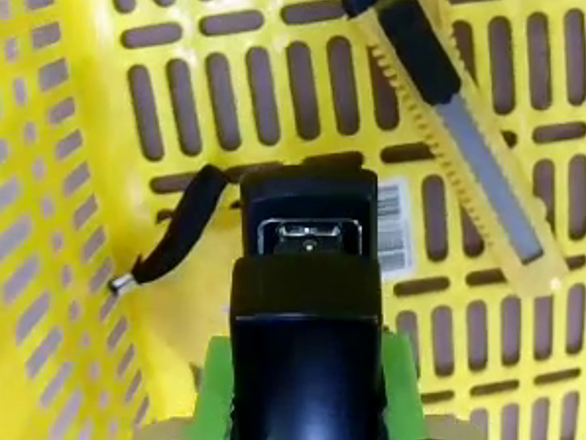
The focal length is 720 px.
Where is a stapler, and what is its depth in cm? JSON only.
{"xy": [303, 366], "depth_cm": 11.7}
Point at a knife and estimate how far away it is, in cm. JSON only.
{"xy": [457, 112], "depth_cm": 23.3}
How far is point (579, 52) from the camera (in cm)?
23.9
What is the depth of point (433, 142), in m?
0.239
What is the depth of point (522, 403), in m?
0.283
